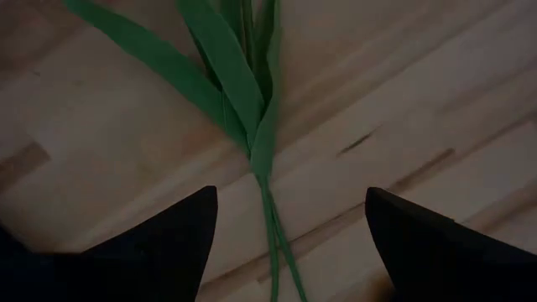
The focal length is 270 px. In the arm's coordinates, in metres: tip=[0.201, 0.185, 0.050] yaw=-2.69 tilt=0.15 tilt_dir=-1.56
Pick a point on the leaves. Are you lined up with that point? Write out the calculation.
Leaves: pixel (223, 79)
Going straight down, the gripper lands at: (281, 165)
Error right in the image ≈ -0.031 m
Error up in the image ≈ 0.051 m
Image right, in the arm's axes = (cos(yaw), sin(yaw)) = (cos(-2.69), sin(-2.69)) = (-0.900, -0.436)
Image up, in the arm's axes = (-sin(yaw), cos(yaw)) = (0.436, -0.900)
Move = error right * image right + error up * image up = -0.031 * (-0.900, -0.436) + 0.051 * (0.436, -0.900) = (0.050, -0.032) m
Goal = tip + move = (0.201, 0.185) + (0.050, -0.032) = (0.251, 0.153) m
Length of the move = sqrt(0.050^2 + (-0.032)^2) = 0.059 m
Lined up (within 0.02 m)? 0.059 >= 0.02, so no
